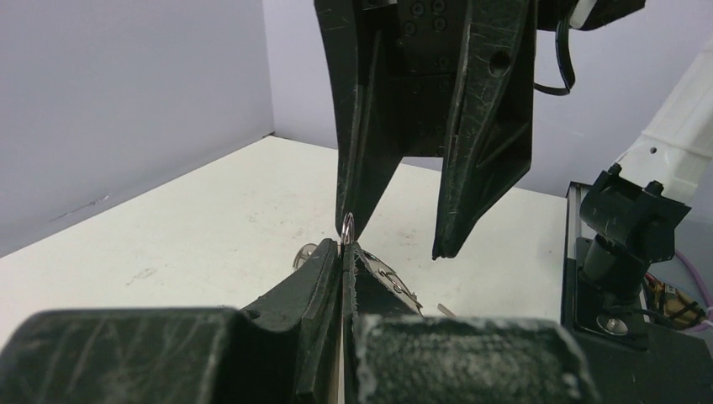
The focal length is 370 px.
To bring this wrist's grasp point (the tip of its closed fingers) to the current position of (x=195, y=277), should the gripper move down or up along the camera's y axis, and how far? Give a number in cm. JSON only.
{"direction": "down", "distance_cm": 7.7}

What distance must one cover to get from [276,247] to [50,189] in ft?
1.294

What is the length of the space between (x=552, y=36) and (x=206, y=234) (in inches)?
26.26

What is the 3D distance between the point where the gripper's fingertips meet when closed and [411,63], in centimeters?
10.2

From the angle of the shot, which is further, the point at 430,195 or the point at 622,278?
the point at 430,195

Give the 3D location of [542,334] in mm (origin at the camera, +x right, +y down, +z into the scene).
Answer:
(17, 12, 33)

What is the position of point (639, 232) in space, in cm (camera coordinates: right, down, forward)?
(29.8, 2.7, 37.5)

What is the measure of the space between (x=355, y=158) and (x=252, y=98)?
32.79 inches

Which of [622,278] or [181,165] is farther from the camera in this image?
[181,165]

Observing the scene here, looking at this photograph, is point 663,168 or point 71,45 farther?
point 71,45

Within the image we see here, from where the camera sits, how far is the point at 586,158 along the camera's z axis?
0.688 metres

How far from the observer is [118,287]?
1.505ft

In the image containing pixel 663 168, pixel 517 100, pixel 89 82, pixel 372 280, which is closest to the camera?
pixel 372 280

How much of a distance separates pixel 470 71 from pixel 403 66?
49mm

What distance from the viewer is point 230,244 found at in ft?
1.777

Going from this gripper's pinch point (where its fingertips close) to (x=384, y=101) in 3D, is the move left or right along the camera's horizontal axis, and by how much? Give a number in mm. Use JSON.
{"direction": "right", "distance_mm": 21}

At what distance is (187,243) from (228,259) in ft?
0.275

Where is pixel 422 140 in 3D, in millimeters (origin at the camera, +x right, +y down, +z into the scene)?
(39, -38, 209)

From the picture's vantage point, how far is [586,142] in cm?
67.5

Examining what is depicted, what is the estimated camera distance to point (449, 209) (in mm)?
146

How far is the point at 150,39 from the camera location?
2.156 ft

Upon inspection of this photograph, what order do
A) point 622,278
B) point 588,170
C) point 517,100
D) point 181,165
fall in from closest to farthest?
point 517,100, point 622,278, point 588,170, point 181,165

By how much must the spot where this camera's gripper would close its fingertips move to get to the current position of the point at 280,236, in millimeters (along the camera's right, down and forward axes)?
(-109, 30, 410)

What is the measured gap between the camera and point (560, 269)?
0.498 meters

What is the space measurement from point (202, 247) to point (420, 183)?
1.361ft

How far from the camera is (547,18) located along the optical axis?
0.225 metres

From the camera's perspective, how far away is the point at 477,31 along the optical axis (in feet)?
0.471
